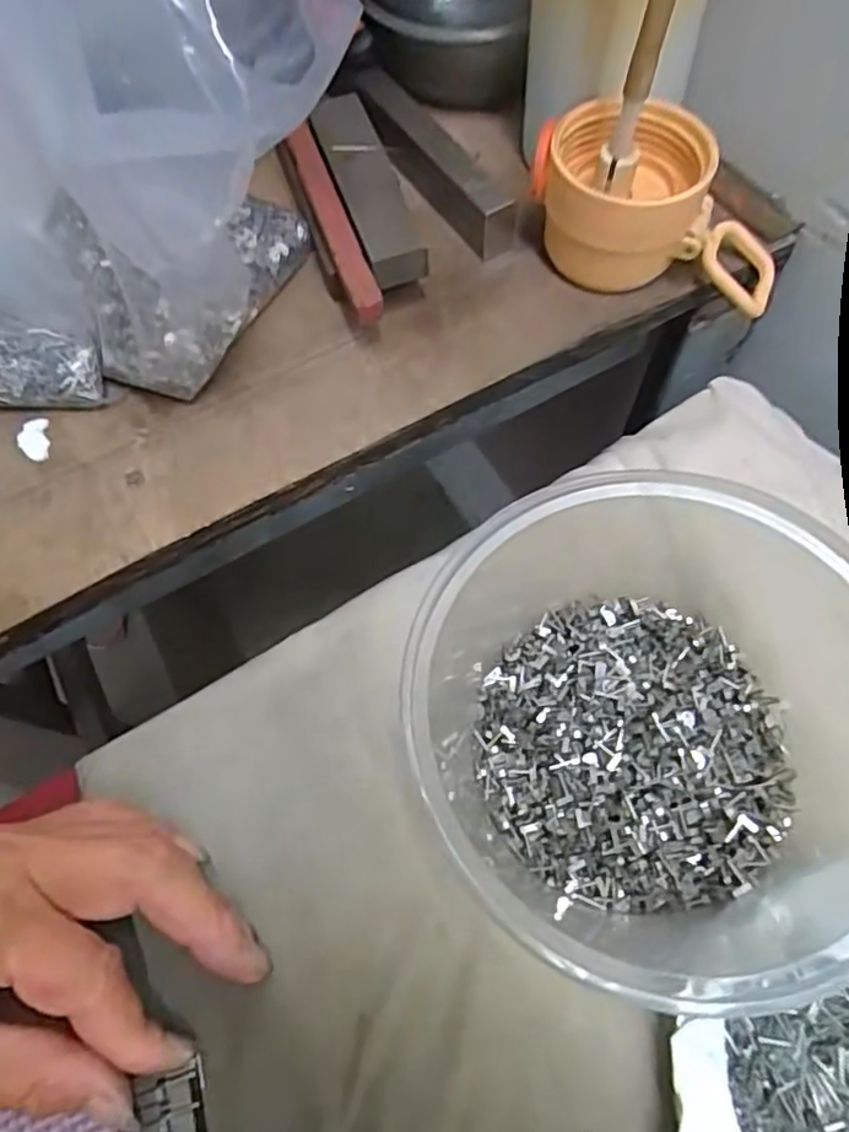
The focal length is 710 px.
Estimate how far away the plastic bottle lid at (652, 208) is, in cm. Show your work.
Edges: (546, 255), (770, 255)
Real size ~ 9.3 cm
Size in the image = 770 - 546 = 224 px
Distance = focal length * real size / size in the image = 710 * 9.3 / 224 = 29.5 cm
